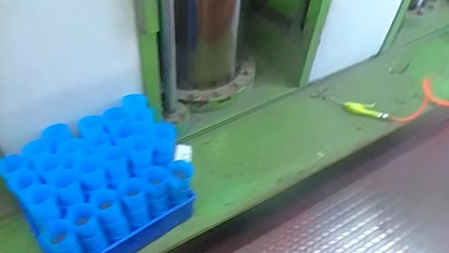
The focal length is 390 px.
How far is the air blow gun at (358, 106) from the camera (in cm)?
145.6
